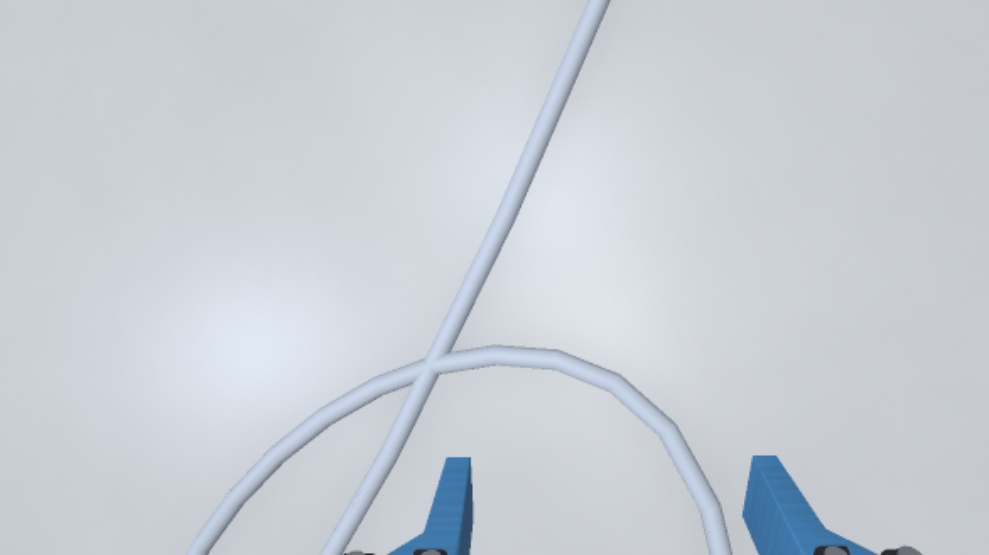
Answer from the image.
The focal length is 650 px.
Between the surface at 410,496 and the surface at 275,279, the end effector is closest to the surface at 410,496.
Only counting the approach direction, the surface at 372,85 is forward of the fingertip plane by 83 millimetres.
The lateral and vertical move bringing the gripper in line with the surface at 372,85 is 70 millimetres to the left and 91 millimetres up.
